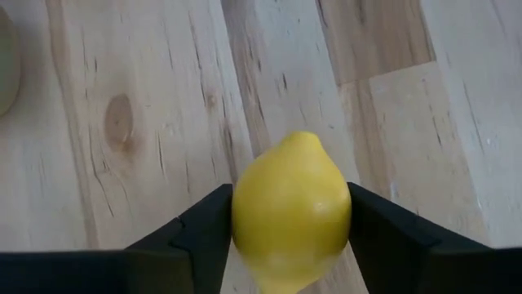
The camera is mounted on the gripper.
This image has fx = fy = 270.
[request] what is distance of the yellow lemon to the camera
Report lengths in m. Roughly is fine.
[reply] 0.08 m
